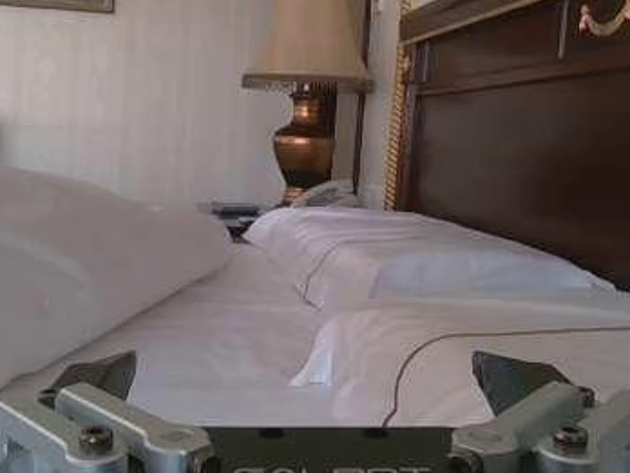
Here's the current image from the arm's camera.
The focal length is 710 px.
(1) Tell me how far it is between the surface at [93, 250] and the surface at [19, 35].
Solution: ~9.4 feet
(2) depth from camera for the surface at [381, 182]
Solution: ~7.2 feet
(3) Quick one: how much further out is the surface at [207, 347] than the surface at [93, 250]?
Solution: ~0.4 feet
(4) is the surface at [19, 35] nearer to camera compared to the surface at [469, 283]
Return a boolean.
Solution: false
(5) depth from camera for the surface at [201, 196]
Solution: ~11.7 feet
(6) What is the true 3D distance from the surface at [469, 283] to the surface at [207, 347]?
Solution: ~1.3 feet
